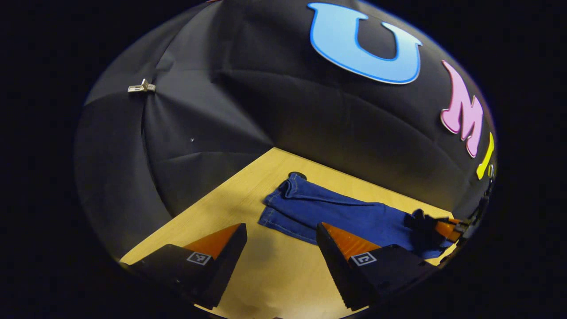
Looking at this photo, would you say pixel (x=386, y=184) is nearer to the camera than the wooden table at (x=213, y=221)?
Nope
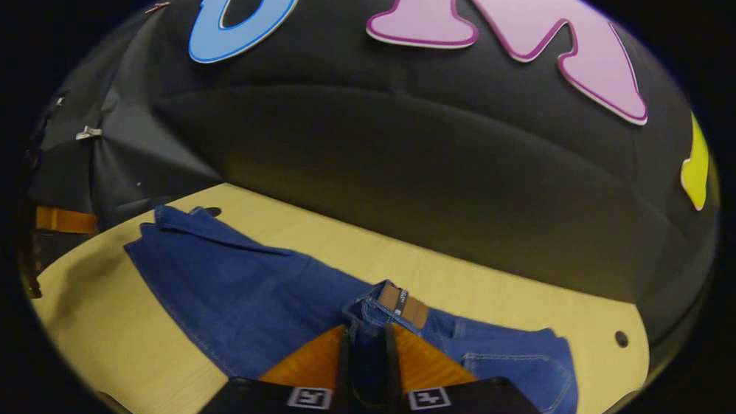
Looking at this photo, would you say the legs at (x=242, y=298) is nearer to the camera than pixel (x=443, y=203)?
Yep
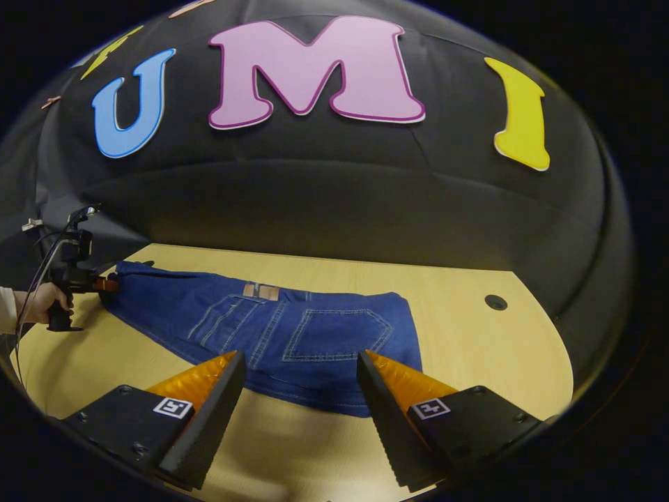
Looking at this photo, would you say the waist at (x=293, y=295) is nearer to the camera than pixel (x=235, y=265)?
Yep
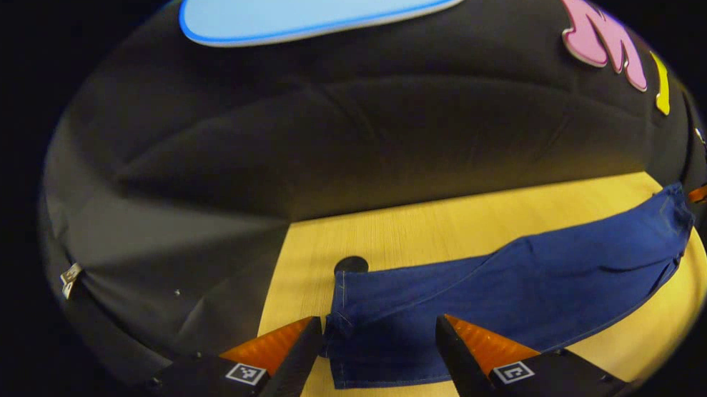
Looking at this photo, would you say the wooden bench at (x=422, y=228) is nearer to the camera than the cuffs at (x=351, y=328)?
Nope
